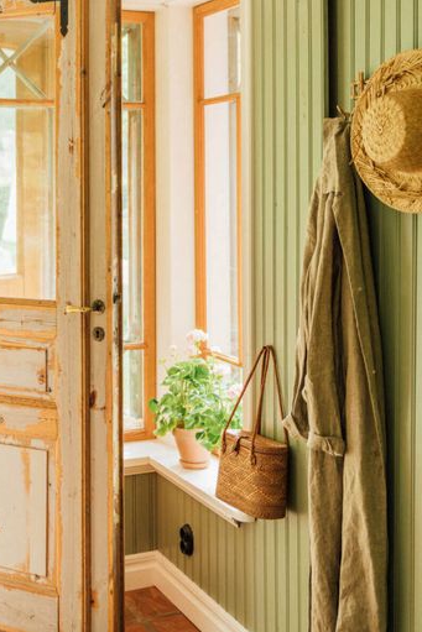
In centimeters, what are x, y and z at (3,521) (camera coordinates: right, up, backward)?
(-73, -72, -344)

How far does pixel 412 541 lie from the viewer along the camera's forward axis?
2.46 meters

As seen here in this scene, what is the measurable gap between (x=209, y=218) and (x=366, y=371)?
1592 mm

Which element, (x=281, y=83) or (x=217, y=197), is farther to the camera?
(x=217, y=197)

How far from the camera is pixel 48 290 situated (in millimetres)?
3301

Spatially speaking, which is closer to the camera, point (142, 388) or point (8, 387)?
point (8, 387)

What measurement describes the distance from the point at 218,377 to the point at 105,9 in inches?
55.7

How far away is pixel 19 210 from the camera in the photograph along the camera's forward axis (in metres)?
3.37

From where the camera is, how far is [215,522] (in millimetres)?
3463

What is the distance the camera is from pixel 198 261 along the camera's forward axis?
3.97 meters

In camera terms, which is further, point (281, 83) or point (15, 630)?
point (15, 630)

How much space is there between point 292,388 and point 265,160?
28.4 inches

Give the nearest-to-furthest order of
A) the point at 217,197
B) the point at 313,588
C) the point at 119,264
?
the point at 313,588 → the point at 119,264 → the point at 217,197

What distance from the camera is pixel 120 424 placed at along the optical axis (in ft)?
10.6

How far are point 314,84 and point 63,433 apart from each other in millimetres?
1414

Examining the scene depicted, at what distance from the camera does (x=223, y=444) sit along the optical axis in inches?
122

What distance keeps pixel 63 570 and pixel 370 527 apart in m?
1.27

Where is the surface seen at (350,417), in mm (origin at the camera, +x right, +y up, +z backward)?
(361, -262, -2510)

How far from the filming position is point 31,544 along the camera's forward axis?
3.39m

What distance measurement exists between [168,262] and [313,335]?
4.99 feet

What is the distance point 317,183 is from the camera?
2.62m

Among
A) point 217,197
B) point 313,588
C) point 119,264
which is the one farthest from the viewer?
point 217,197

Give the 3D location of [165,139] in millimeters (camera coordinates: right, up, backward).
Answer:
(-186, 720, -3921)
